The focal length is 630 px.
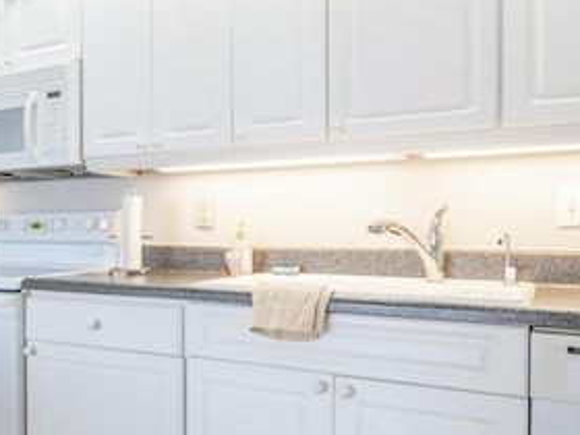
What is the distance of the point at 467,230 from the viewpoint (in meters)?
2.19

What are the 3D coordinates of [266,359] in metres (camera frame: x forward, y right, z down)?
(1.74, -0.07, 0.39)

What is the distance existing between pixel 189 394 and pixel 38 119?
132cm

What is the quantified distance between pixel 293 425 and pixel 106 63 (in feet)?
4.89

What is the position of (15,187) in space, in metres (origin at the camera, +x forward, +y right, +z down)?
(2.98, -1.37, -0.15)

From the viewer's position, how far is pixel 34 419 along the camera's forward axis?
2.02m

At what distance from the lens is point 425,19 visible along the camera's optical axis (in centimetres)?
193

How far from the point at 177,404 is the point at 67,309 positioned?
19.9 inches

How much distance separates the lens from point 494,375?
1.53 m

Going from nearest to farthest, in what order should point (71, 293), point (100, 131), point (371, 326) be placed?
point (371, 326) → point (71, 293) → point (100, 131)

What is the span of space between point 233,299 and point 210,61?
2.90 feet

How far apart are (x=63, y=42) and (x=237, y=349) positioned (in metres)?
1.47

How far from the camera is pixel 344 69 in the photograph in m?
2.02

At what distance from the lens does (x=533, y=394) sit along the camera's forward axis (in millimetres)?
1501

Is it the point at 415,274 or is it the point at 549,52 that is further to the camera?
the point at 415,274

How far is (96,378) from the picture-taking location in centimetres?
194

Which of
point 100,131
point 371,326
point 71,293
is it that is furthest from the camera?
point 100,131

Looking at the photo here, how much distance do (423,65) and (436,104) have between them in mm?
119

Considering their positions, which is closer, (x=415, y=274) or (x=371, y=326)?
(x=371, y=326)

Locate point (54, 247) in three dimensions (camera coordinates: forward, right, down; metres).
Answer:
(2.63, -1.03, 0.13)

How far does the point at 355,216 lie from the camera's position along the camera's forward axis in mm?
2326

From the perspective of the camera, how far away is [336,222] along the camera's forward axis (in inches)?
92.5

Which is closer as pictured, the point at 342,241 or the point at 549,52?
the point at 549,52
